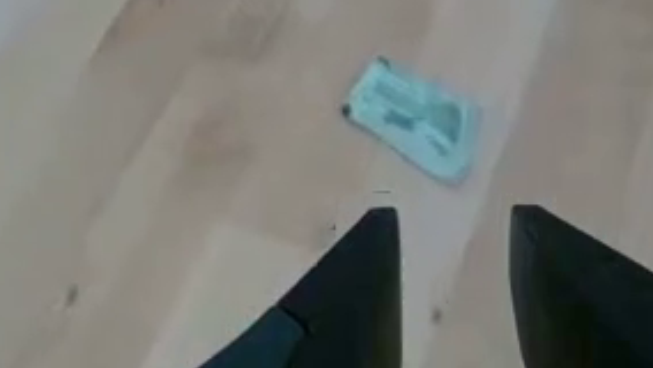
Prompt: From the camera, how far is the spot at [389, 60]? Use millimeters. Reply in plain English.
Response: Along the camera's viewing axis, the spot at [389, 60] is 307 mm out.

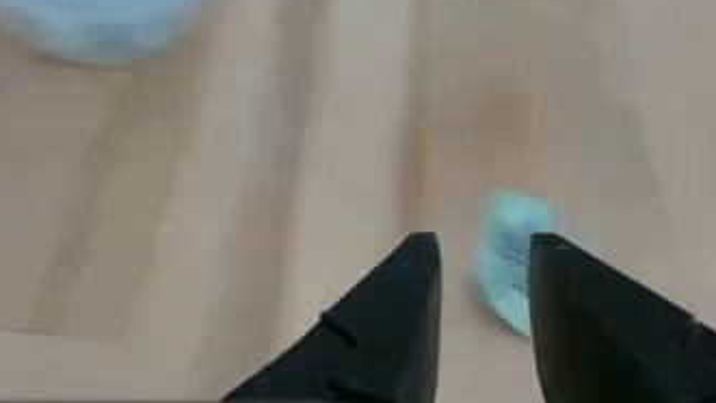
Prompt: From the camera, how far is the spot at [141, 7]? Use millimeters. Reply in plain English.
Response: Along the camera's viewing axis, the spot at [141, 7] is 260 mm out.

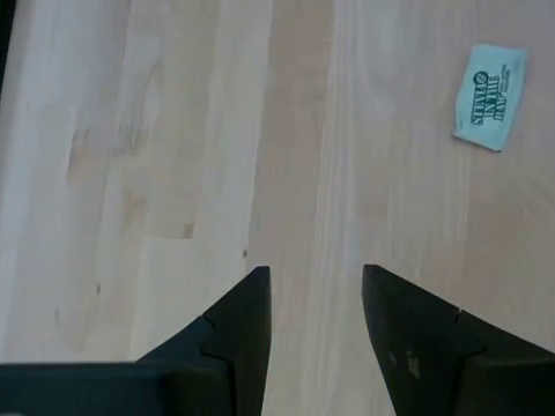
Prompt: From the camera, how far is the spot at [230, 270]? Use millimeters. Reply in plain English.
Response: Along the camera's viewing axis, the spot at [230, 270] is 269 mm out.

